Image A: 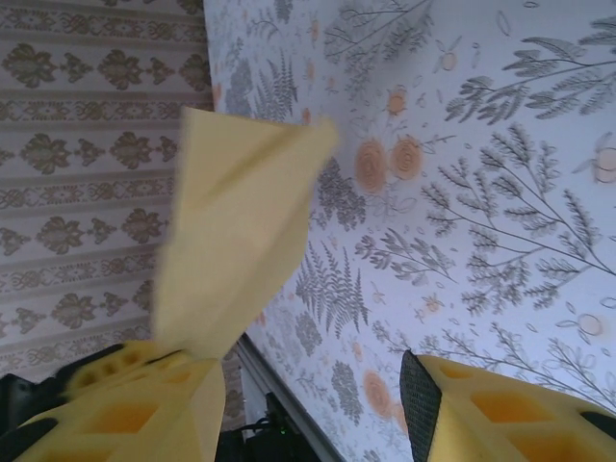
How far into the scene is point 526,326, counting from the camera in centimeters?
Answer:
Approximately 18.6 centimetres
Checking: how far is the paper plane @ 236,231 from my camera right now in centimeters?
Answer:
Approximately 19.8 centimetres
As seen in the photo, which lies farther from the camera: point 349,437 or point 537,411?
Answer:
Point 349,437
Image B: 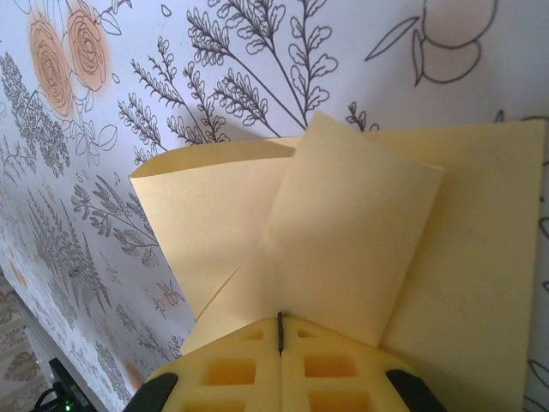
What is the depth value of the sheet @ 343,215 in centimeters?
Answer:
Approximately 6.5 centimetres
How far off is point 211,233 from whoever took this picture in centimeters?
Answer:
Approximately 8.8 centimetres
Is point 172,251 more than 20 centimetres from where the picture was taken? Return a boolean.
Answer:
False
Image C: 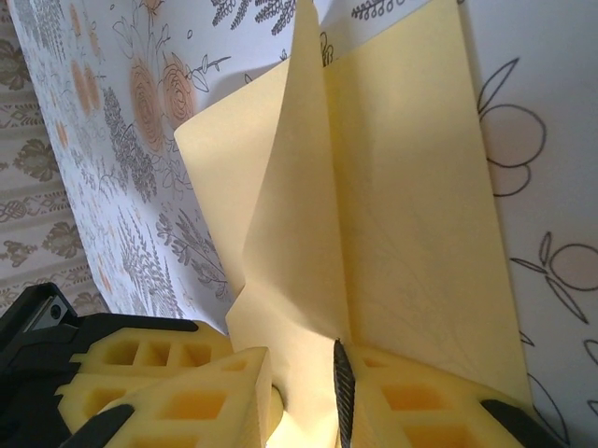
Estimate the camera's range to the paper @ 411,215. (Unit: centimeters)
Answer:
Approximately 6.9 centimetres
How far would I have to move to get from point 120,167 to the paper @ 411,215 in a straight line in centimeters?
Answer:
Approximately 22.9 centimetres
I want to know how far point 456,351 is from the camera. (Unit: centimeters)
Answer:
Approximately 7.0 centimetres
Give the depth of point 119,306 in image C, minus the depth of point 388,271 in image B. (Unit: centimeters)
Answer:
40.1 centimetres
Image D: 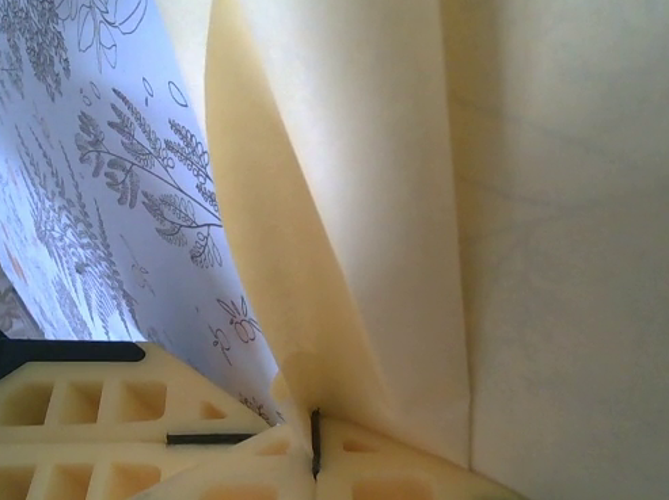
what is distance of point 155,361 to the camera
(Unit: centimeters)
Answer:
Approximately 12.2 centimetres
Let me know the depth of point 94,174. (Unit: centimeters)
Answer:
Approximately 16.0 centimetres
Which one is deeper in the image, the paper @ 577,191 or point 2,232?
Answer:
Point 2,232
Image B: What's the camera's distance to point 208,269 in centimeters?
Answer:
Approximately 9.7 centimetres
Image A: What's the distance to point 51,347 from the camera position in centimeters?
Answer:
Approximately 67.4 centimetres
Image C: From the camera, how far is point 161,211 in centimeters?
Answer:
Approximately 19.7 centimetres
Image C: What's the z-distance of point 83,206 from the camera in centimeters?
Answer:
Approximately 46.2 centimetres
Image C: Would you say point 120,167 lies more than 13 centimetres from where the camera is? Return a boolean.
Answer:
True
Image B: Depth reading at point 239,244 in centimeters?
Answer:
Approximately 8.6 centimetres
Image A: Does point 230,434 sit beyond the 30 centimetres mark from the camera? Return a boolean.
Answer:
True
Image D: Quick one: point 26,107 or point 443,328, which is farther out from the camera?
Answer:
Point 26,107
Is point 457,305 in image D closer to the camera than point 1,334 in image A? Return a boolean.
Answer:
True
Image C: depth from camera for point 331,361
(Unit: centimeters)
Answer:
Approximately 9.9 centimetres
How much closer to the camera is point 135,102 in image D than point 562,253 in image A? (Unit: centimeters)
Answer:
5.1 centimetres
